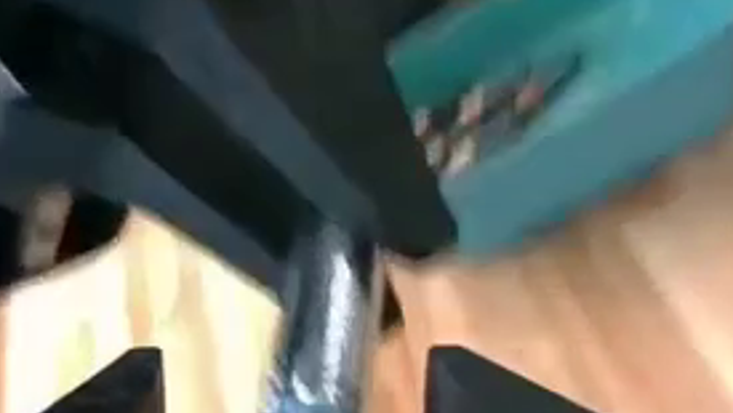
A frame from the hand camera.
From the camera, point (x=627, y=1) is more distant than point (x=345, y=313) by 40 cm.
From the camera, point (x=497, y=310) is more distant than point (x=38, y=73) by 29 cm.
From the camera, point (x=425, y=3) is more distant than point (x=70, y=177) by 40 cm.
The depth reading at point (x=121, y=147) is 14 cm.
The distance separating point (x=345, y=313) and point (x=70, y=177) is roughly 6 cm.
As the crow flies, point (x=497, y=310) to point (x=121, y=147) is 32 cm.
